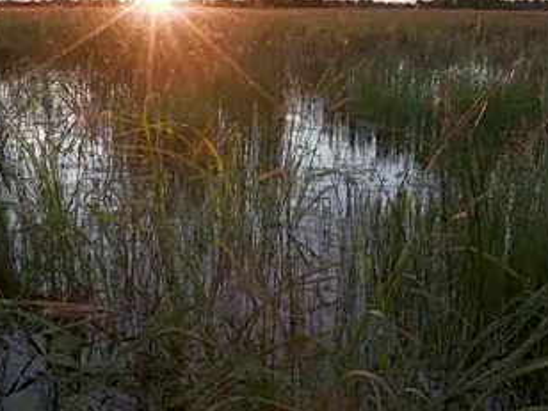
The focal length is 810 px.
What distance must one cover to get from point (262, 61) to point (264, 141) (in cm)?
551

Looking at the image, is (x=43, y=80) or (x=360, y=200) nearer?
(x=360, y=200)

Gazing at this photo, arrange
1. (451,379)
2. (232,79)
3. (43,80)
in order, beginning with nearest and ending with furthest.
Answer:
(451,379) → (43,80) → (232,79)

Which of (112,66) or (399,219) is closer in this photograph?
(399,219)

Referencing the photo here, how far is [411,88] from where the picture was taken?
949 cm

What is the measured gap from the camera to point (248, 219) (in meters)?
3.78

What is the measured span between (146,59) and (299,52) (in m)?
3.35

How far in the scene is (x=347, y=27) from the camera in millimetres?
20608

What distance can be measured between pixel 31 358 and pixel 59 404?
0.42 metres

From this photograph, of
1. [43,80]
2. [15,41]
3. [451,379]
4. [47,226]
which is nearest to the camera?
[451,379]

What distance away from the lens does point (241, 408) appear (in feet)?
8.93

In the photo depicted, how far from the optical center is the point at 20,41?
50.1 ft

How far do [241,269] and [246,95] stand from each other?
6.46m

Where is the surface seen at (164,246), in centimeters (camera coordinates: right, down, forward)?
(-47, 18, 345)

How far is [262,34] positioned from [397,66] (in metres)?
6.00

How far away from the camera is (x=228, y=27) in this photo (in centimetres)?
1709

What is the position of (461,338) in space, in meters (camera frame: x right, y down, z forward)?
(0.70, 0.50, 3.07)

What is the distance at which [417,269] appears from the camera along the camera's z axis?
325 centimetres

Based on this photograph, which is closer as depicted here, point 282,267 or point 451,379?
point 451,379

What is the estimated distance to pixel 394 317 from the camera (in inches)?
128

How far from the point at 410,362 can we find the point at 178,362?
104 cm

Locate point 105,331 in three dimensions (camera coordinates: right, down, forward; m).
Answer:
(-0.72, 0.54, 3.44)

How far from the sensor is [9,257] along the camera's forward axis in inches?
159
